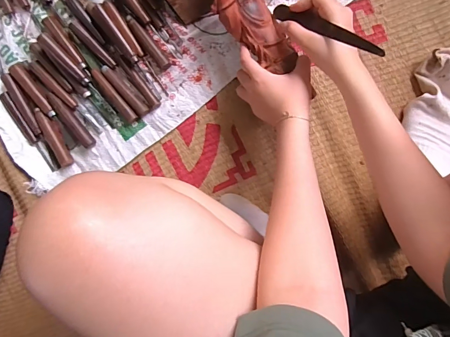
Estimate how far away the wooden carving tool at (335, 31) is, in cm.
41.9
